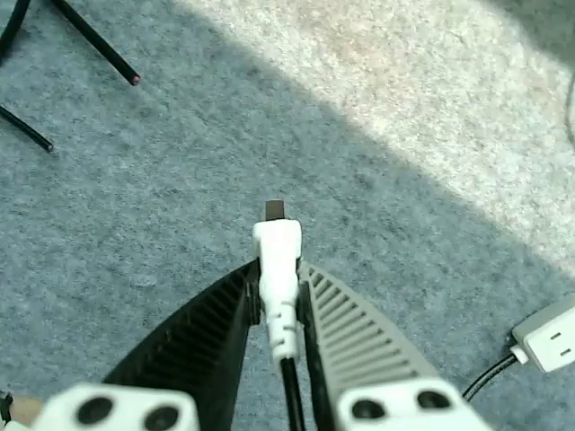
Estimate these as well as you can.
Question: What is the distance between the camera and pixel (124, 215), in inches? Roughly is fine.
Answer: Roughly 9 in.

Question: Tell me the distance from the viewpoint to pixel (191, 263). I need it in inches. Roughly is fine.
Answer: Depth: 9 in.

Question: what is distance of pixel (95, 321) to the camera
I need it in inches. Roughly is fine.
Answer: Roughly 9 in.

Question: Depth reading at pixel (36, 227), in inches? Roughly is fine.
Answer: Approximately 9 in.

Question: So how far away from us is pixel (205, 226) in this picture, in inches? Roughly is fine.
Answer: It's roughly 9 in from the lens.

